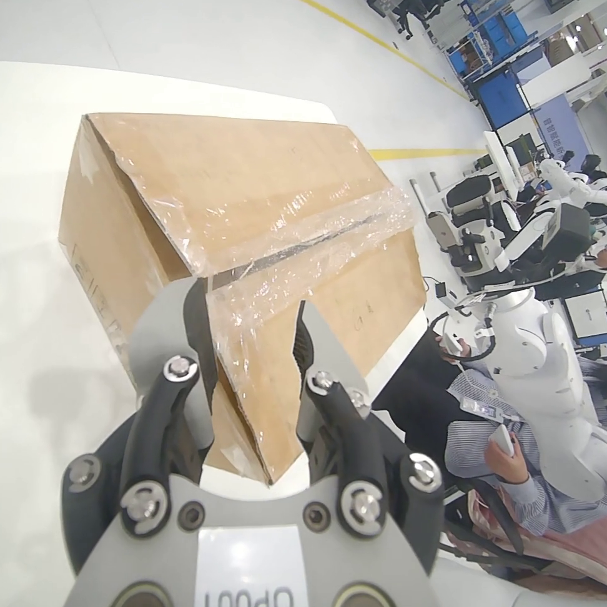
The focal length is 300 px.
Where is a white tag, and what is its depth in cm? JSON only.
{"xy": [252, 595], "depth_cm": 4.7}
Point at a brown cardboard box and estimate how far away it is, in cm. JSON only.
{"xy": [285, 213], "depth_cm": 21.2}
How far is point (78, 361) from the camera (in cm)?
26.7
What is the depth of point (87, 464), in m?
0.067
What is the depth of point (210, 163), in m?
0.192
